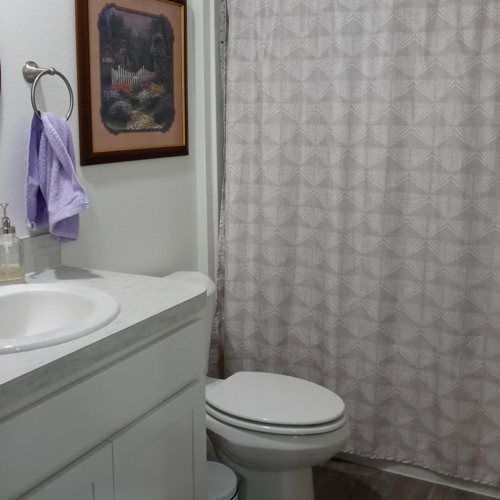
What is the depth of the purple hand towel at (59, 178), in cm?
188.5
